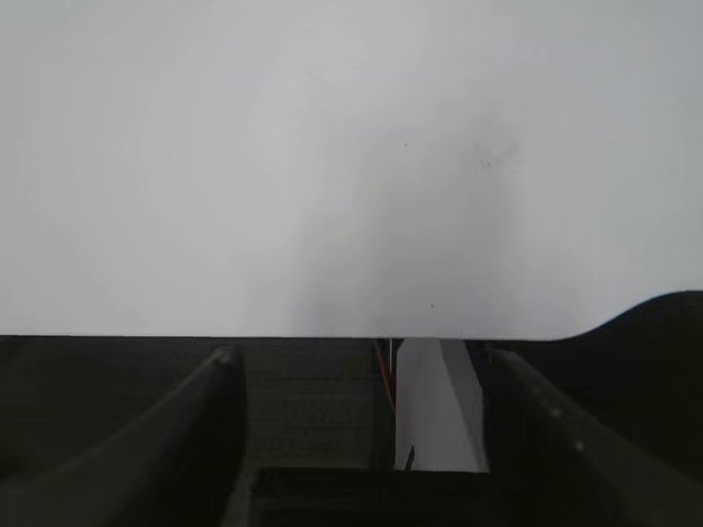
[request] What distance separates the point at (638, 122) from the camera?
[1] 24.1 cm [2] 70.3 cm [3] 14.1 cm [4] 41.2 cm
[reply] [1] 24.1 cm
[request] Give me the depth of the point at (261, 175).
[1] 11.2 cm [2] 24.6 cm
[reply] [2] 24.6 cm
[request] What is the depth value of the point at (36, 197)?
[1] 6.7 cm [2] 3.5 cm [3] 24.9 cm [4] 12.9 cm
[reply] [3] 24.9 cm
